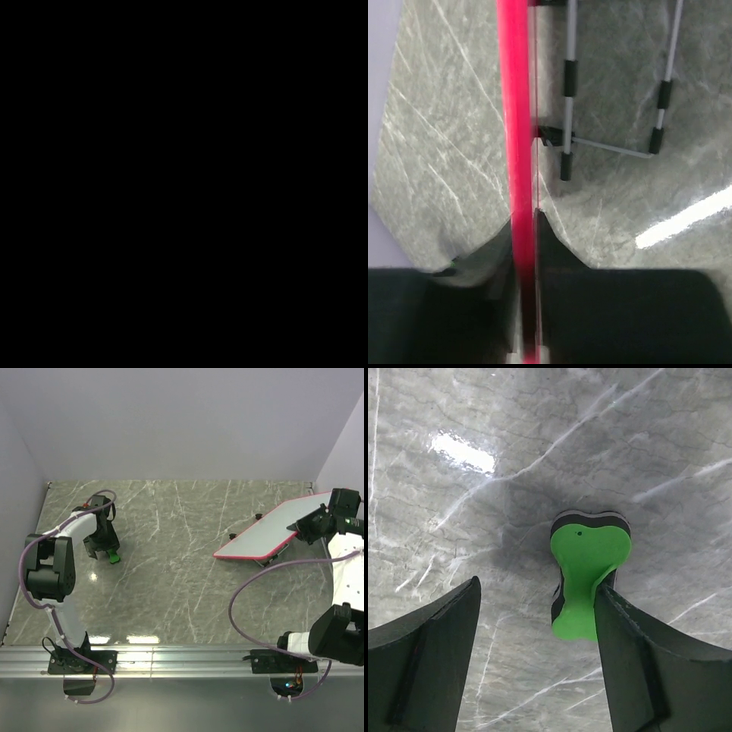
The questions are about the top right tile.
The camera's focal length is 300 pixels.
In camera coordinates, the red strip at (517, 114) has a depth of 6.8 cm.
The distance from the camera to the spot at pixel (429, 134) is 56.7 cm.
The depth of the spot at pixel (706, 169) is 29.2 cm.
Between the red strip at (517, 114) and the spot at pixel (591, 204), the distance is 33.7 cm.
